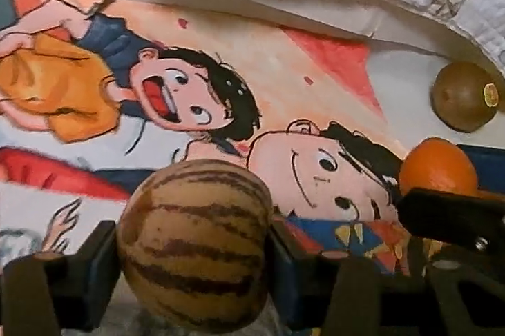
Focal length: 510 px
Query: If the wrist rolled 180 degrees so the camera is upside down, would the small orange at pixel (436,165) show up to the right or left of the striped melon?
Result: left
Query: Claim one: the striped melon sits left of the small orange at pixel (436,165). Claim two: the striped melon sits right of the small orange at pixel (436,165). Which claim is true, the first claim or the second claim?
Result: the first claim
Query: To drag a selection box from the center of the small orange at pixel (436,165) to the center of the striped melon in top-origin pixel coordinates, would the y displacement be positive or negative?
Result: positive
